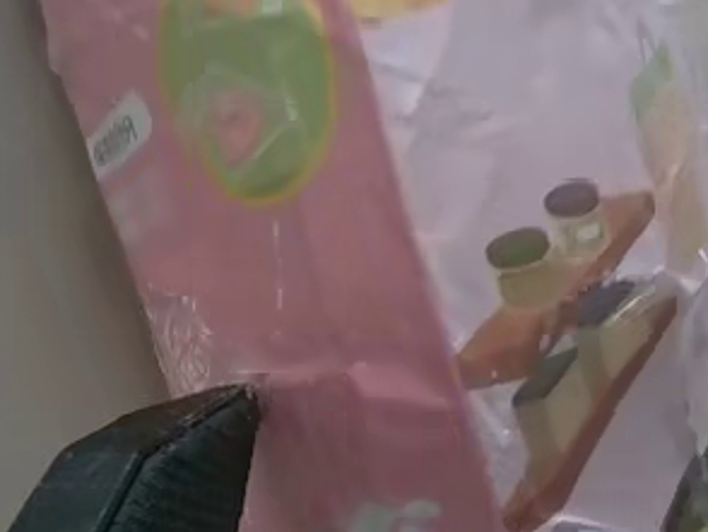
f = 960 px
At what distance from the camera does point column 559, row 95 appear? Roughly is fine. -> 94 millimetres
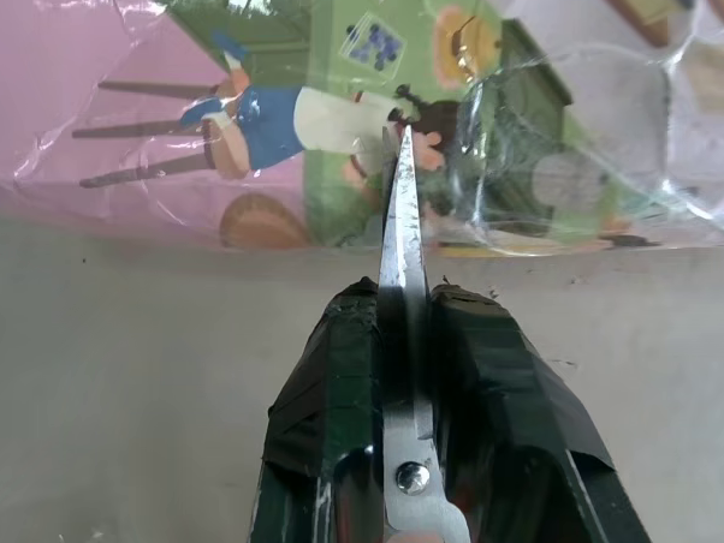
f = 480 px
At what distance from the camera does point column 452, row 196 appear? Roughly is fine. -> 90 millimetres
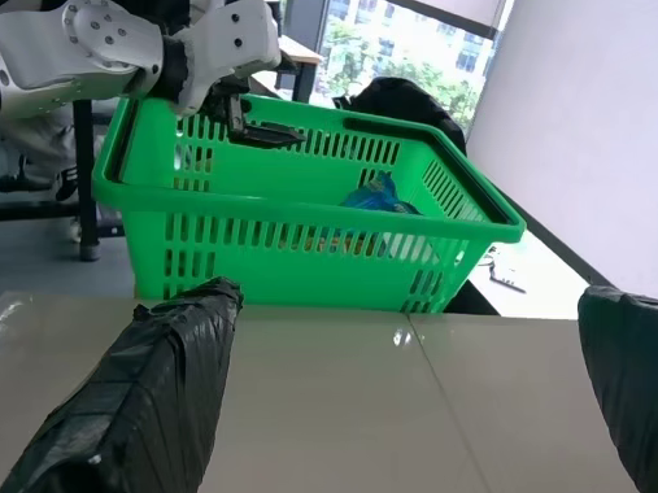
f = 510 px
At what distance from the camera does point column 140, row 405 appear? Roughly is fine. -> 62 millimetres
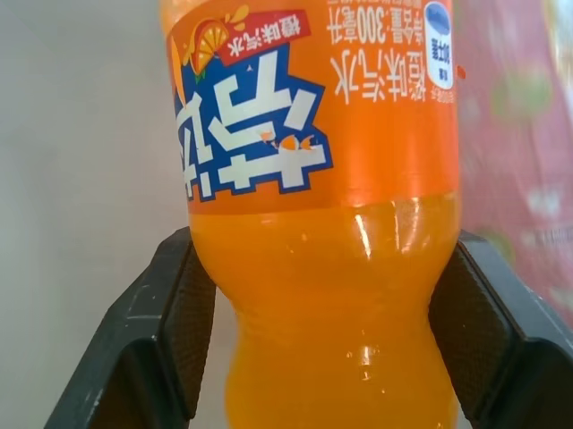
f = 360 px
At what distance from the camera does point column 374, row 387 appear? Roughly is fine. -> 67 millimetres
